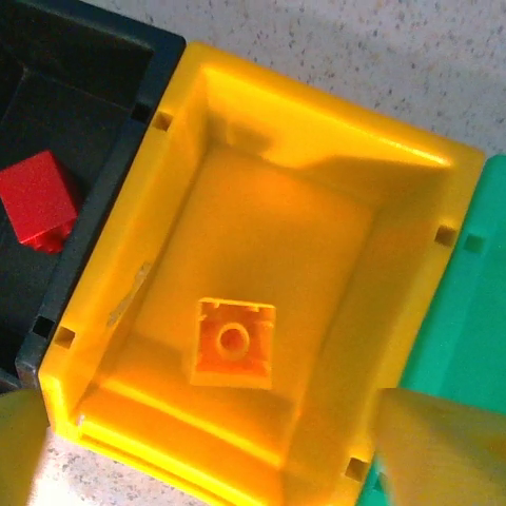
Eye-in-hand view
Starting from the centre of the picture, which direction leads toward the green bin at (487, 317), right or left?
right
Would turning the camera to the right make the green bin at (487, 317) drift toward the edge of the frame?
no
